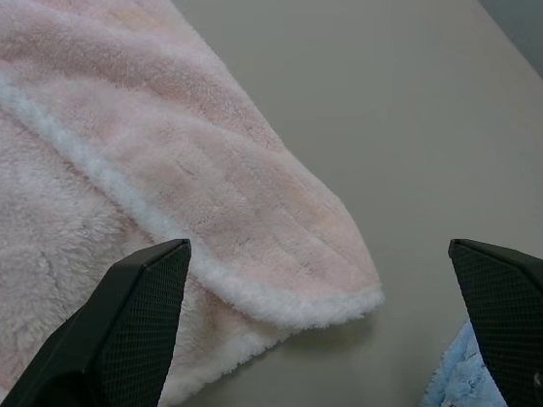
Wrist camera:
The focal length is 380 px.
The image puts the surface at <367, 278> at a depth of 16cm.
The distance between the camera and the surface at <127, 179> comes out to 13cm.
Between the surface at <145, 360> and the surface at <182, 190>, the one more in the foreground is the surface at <145, 360>.
